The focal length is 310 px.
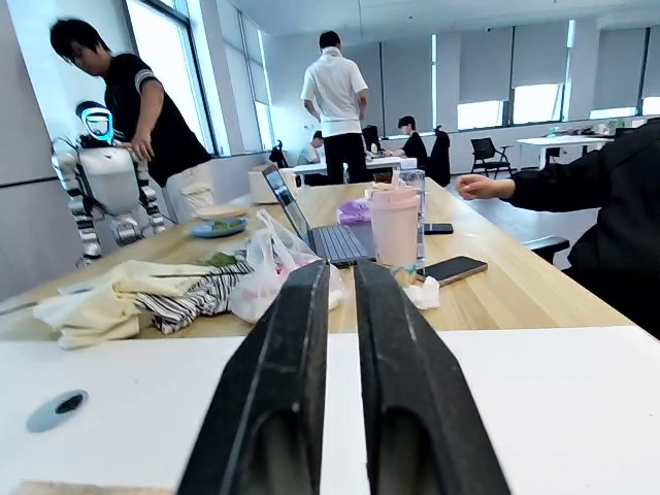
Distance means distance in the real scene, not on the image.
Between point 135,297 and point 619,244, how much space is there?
3.050ft

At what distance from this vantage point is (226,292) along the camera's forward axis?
1.835 ft

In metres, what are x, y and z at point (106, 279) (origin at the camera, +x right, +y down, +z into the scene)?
(-0.386, 0.036, 0.529)

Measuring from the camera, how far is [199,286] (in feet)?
1.91

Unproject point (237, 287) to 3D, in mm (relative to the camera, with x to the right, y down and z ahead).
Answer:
(-159, 46, 509)

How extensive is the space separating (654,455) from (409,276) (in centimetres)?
34.6

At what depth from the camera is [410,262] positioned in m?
0.53

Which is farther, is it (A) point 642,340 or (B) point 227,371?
(A) point 642,340

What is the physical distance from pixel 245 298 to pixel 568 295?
49.4 centimetres

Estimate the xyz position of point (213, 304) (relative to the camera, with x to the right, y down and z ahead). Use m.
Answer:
(-0.212, 0.080, 0.545)

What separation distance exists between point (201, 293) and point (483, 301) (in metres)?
0.48

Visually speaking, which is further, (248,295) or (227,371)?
(248,295)

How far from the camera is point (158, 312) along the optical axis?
0.50 metres

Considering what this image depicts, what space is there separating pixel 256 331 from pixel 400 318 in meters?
0.03

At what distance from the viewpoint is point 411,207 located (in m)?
0.51

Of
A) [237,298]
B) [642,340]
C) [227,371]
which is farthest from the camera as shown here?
[237,298]

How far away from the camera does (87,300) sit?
472mm

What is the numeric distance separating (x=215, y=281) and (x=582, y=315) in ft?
1.92

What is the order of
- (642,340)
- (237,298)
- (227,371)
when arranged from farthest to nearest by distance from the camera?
(237,298)
(642,340)
(227,371)

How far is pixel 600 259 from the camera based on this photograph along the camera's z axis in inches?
26.60

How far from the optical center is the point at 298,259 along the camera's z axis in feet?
1.92

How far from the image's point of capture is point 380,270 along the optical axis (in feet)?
0.28
